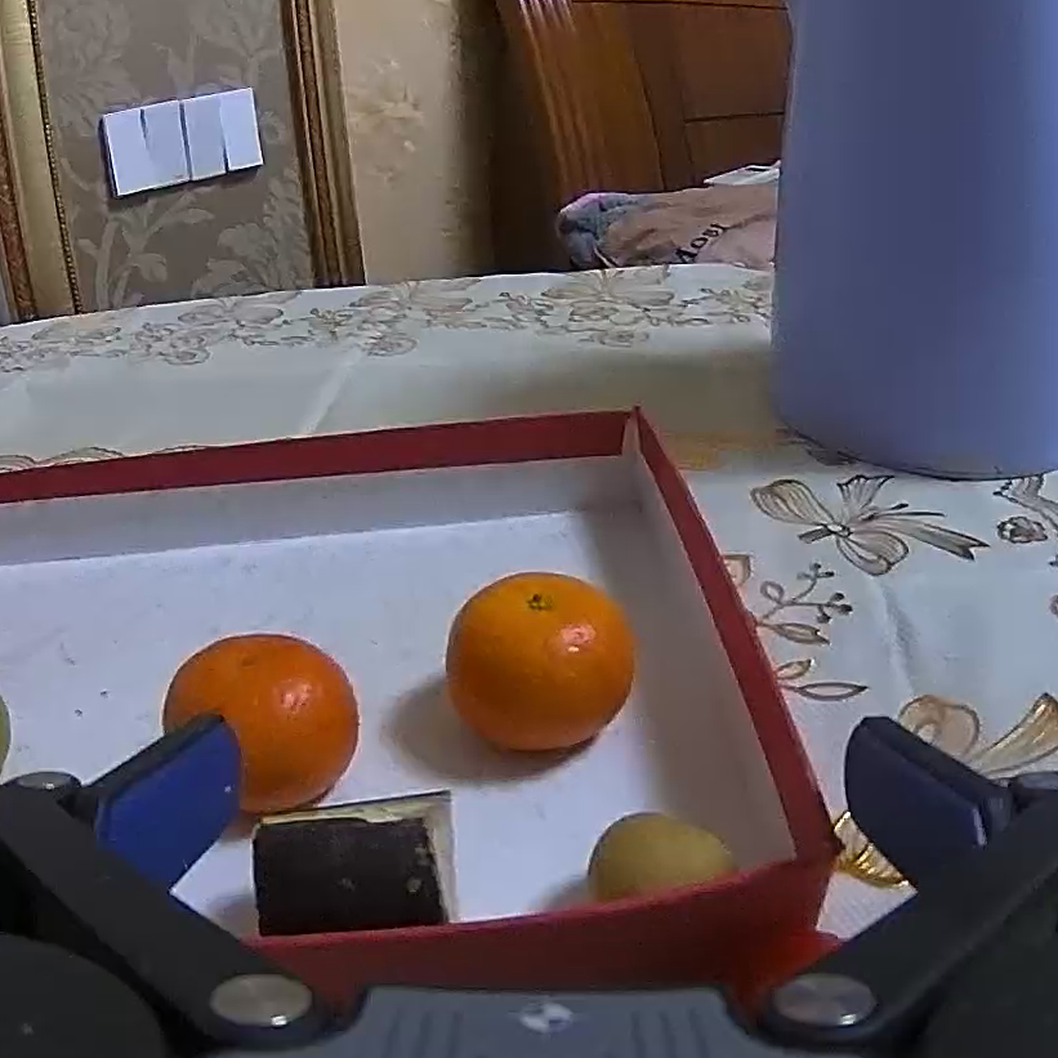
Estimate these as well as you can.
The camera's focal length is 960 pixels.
If a wiper moved leftward across the whole photo, which would it pass later, the lilac-blue kettle or the orange at (538, 648)?
the orange

Making a collage where they overlap and the real depth order is kept, which of the lilac-blue kettle or the orange at (538, 648) goes in front?
the orange

If the lilac-blue kettle is dragged toward the orange at (538, 648), which side of the lilac-blue kettle trails, right or left?
right

With the lilac-blue kettle in the right hand and the orange at (538, 648) in the left, each pinched across its width, which hand has the larger gap between its fingers, left arm or right arm?
right arm

